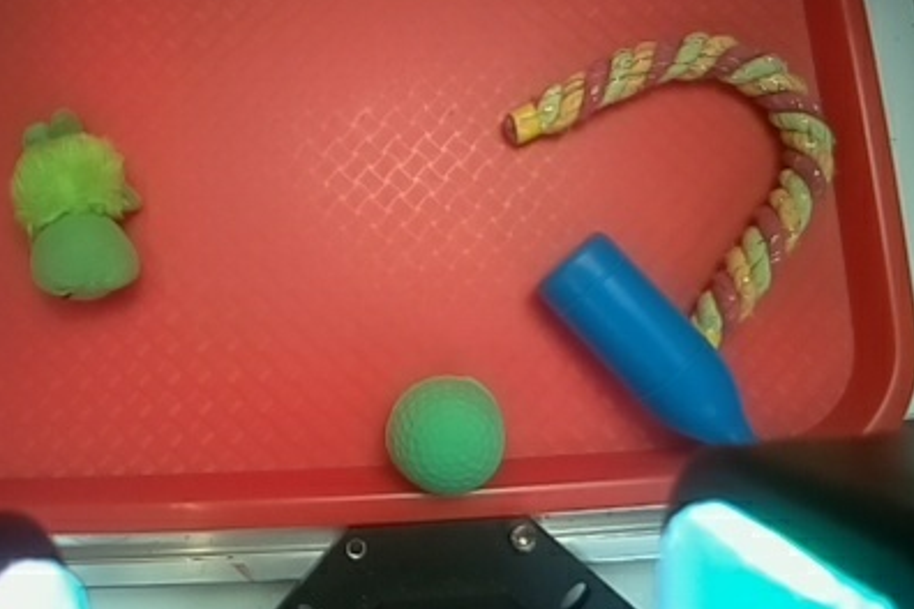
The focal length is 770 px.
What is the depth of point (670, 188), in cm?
30.0
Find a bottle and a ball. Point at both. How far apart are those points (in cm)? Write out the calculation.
Bottle: at (638, 337), depth: about 26.1 cm
Ball: at (446, 434), depth: about 25.3 cm
Offset in the image plane: about 7.4 cm
Depth offset = 26.1 - 25.3 = 0.8 cm
Straight-line distance = sqrt(offset in the image plane^2 + depth offset^2) = sqrt(7.4^2 + 0.8^2) = 7.4 cm
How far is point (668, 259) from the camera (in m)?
0.296
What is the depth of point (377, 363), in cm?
29.2
